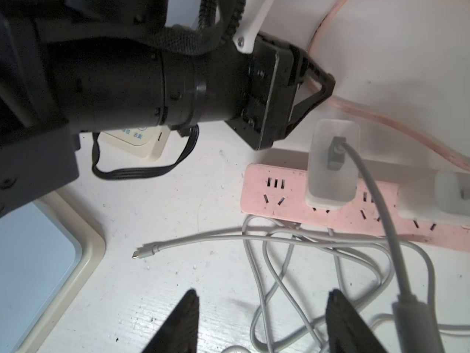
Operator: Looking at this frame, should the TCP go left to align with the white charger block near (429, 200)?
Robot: no
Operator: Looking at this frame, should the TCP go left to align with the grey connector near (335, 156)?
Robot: no
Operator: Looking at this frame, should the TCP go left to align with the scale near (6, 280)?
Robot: yes
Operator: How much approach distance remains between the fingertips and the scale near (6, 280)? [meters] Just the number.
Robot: 0.100
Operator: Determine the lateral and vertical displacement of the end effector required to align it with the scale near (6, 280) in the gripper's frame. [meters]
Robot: 0.245 left, 0.114 down
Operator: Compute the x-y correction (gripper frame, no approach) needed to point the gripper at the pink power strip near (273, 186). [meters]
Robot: 0.009 right, 0.035 down
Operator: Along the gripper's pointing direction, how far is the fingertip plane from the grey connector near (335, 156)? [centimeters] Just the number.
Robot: 8.8
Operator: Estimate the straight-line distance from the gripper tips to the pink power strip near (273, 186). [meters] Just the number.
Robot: 0.137
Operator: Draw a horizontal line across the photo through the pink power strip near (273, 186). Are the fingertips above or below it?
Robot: below
